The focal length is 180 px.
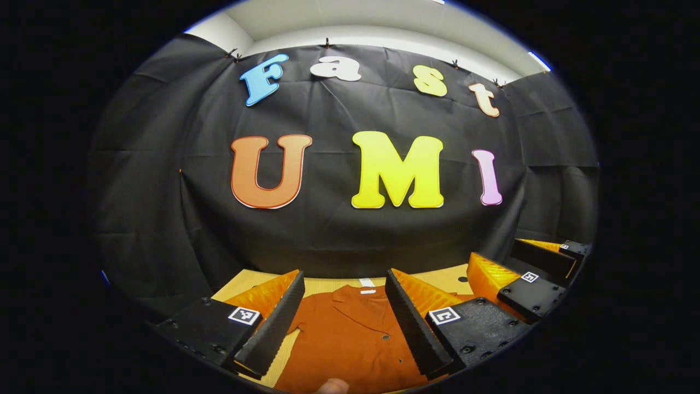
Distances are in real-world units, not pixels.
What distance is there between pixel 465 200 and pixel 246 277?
97.3cm

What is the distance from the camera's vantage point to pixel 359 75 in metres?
0.595

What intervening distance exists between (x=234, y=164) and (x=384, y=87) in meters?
0.731

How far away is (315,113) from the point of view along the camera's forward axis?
0.585 meters

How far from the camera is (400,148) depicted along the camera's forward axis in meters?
0.602

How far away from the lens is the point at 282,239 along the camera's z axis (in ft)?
1.929

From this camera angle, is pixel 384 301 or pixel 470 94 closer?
pixel 384 301

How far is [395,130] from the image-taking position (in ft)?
1.981

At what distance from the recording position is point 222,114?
0.549m

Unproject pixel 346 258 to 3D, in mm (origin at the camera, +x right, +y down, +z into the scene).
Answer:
(-4, 238, 618)

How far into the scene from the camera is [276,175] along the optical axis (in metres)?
0.574

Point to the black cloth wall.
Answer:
(163,219)

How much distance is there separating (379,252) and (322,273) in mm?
244

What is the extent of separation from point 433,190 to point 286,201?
0.535m

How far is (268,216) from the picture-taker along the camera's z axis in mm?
575

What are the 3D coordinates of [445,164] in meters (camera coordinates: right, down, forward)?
(0.396, -0.171, 0.611)
